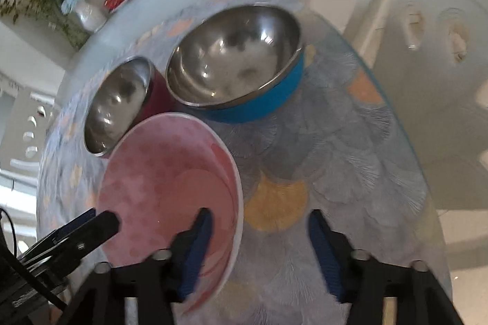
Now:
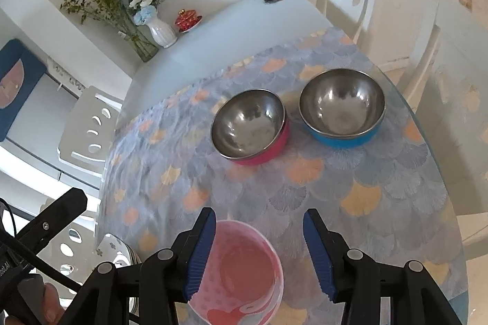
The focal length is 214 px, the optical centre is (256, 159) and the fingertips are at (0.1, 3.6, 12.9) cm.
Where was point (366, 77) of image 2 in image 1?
[269, 9]
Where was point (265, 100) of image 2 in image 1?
[138, 70]
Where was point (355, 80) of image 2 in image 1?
[255, 16]
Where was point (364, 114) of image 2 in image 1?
[274, 63]
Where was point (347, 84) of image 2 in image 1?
[242, 25]
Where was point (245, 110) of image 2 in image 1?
[119, 88]
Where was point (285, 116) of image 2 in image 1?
[150, 86]
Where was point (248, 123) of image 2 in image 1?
[127, 104]
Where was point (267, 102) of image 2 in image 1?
[140, 72]
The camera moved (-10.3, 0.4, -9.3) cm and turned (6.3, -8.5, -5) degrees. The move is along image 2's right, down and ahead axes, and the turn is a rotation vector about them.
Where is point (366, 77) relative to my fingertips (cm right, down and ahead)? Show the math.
In image 1: (269, 9)
Lens distortion: too large to triangulate
Depth by eye ~ 25.3 cm
Right of the camera ~ 15.3 cm
Down from the camera ~ -11.4 cm
From the fingertips = (right, down, depth) - fingertips = (15.3, -11.4, 25.3) - (0.1, 3.6, 12.9) = (15.2, -15.0, 12.4) cm
Between the fingers? no
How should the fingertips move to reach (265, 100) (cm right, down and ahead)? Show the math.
In image 1: (138, 70)
Lens distortion: too large to triangulate
Depth by eye ~ 31.4 cm
Right of the camera ~ 1.4 cm
Down from the camera ~ -9.0 cm
From the fingertips = (right, down, depth) - fingertips = (1.4, -9.0, 31.4) - (0.1, 3.6, 12.9) = (1.3, -12.6, 18.5) cm
Between the fingers? no
